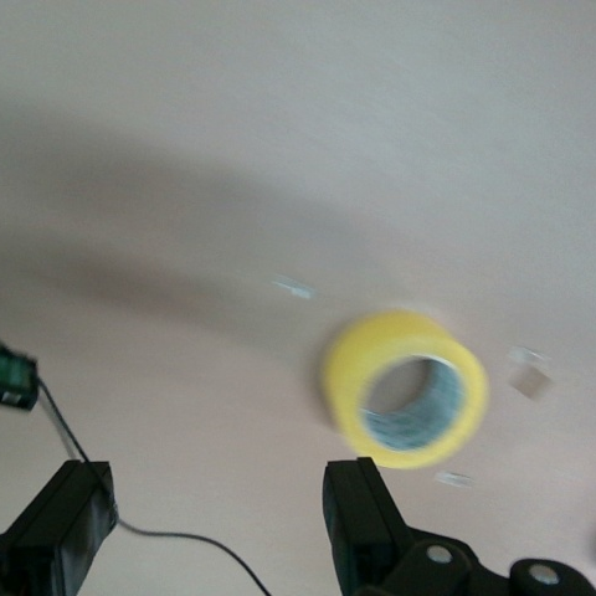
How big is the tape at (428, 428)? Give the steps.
Physical size: about 11.4 cm
Edges: (349, 443), (453, 338)
Size in the image = sqrt((453 - 349)^2 + (443 - 338)^2) = 148 px
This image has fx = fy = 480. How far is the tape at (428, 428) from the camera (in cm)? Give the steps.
Distance = focal length * physical size / size in the image = 480 * 11.4 / 148 = 37.0 cm
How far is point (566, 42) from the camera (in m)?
0.31
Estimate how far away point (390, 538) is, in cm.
11.6
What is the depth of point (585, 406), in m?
0.41
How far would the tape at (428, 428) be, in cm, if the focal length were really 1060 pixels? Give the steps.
Distance = focal length * physical size / size in the image = 1060 * 11.4 / 148 = 81.6 cm
